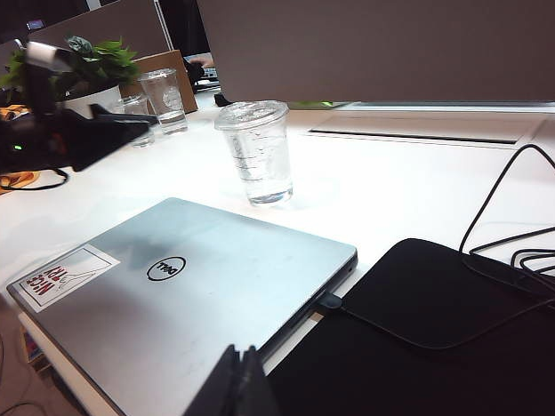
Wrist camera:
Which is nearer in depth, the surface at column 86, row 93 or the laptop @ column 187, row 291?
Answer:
The laptop @ column 187, row 291, it seems.
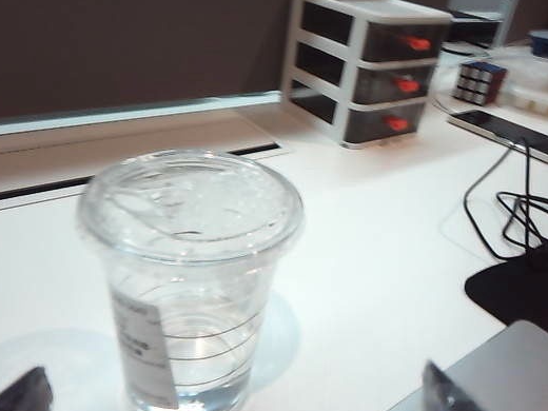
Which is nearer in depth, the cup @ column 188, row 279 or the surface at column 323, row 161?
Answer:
The cup @ column 188, row 279, it seems.
